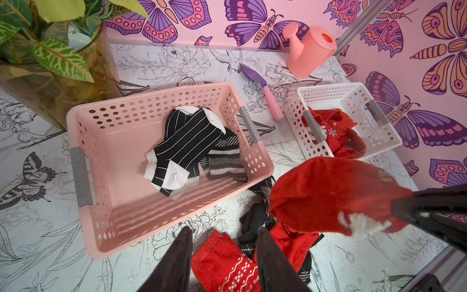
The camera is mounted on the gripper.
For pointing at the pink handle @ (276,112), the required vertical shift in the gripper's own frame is down.
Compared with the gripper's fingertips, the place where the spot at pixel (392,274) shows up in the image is lower.
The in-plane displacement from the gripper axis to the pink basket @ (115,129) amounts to 219 millimeters left and 37 millimeters down.
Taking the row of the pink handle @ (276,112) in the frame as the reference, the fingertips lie below it.
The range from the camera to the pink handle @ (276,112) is 458 millimeters.
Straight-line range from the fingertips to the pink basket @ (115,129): 328 millimeters.
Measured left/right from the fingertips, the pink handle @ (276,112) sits 142 millimeters right.
